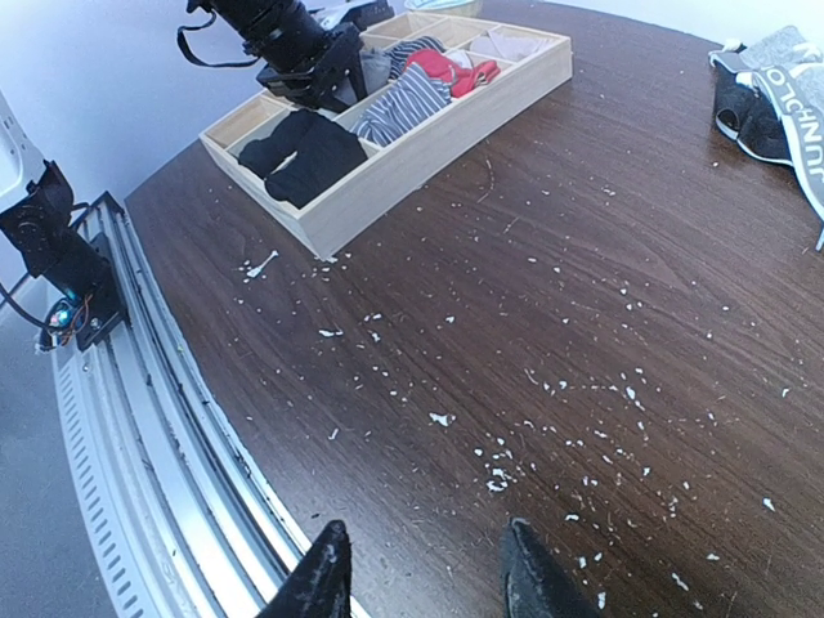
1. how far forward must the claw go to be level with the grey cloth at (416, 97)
Estimated 12.8 in.
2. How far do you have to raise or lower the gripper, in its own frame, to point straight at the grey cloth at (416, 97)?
It's 4.5 in up.
